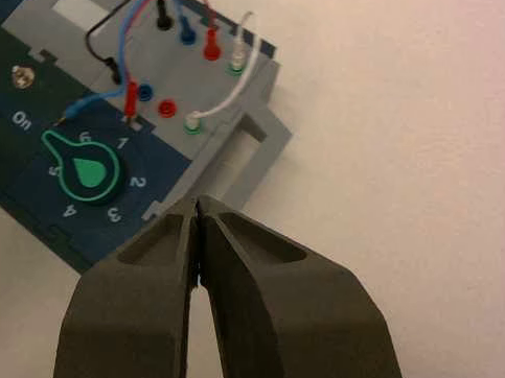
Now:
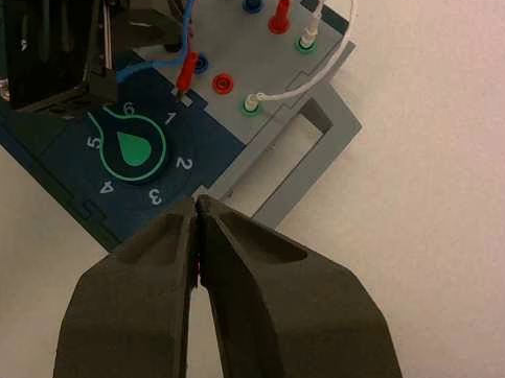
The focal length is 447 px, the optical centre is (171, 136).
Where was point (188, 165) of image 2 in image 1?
[142, 183]
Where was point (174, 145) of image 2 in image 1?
[127, 167]
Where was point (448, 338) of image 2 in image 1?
[399, 324]
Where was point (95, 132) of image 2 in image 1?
[55, 161]
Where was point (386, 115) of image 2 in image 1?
[323, 125]
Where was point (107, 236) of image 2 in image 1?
[74, 256]
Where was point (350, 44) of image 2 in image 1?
[274, 63]
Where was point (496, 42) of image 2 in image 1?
[411, 53]
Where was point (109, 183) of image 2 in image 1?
[71, 206]
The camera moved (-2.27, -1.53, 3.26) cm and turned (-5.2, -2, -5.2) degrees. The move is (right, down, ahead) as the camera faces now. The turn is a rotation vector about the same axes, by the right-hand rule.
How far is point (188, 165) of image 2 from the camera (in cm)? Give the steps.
In image 1: (142, 183)
Lens distortion: small
With the camera's turn undone = (142, 183) rotated by (5.2, 2, 5.2) degrees = (155, 140)
Shift in x = 155 - 188 = -33 px
Pixels from centre = 155 - 171 = -16 px
Depth = (focal length * move right - pixels from centre * move ahead) / shift = (447 * (-2.27) - (-16) * 3.26) / (-33) = (-1014.69 - (-52.16)) / (-33) = -962.53 / (-33) = 29.2 cm
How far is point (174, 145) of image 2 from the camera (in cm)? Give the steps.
In image 1: (127, 167)
Lens distortion: small
With the camera's turn undone = (127, 167) rotated by (5.2, 2, 5.2) degrees = (142, 123)
Shift in x = 142 - 174 = -32 px
Pixels from centre = 142 - 171 = -29 px
Depth = (focal length * move right - pixels from centre * move ahead) / shift = (447 * (-2.27) - (-29) * 3.26) / (-32) = (-1014.69 - (-94.54)) / (-32) = -920.15 / (-32) = 28.8 cm
